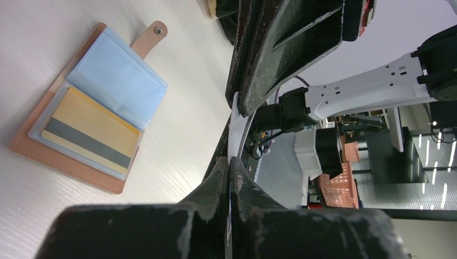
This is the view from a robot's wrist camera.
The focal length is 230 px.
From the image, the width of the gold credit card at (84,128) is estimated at 0.05 meters.
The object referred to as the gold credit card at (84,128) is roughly 0.08 meters long.
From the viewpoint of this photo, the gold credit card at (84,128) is 0.22 meters away.
